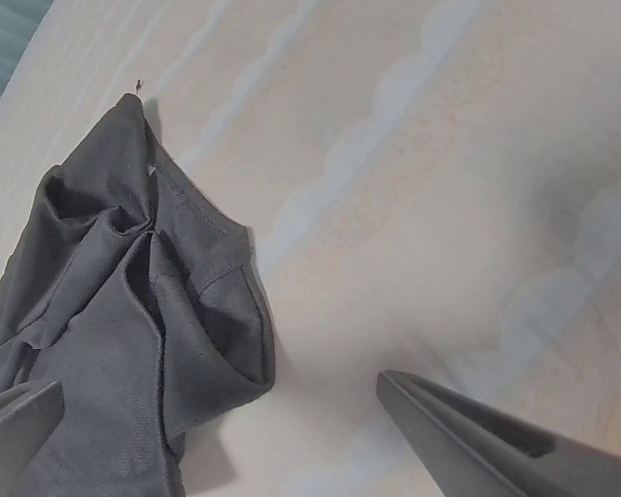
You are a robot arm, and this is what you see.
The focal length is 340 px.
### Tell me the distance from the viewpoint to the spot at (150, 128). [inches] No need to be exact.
7 in or so.

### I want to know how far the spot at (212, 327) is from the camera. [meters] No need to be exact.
Depth: 0.12 m.

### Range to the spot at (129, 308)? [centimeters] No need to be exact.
It's 14 cm away.

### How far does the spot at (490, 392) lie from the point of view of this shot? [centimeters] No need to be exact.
9 cm, roughly.

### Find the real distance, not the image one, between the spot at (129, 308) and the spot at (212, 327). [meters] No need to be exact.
Approximately 0.05 m.

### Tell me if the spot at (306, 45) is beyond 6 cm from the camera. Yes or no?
yes

